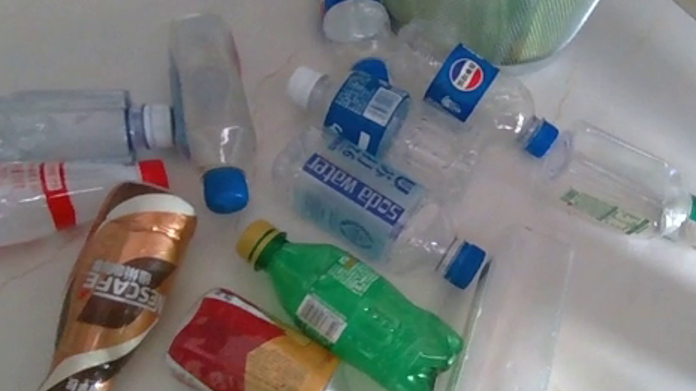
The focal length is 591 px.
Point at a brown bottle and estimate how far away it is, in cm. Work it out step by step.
Pixel: (116, 302)
Edge pixels: (66, 289), (154, 325)
Size in the image = √((154 - 66)² + (325 - 289)²) = 95 px
Actual size ≈ 5.4 cm
Distance from the camera = focal length × actual size / size in the image = 591 × 5.4 / 95 = 33.6 cm
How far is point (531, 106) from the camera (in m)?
0.496
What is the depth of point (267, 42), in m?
0.523
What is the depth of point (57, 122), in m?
0.394
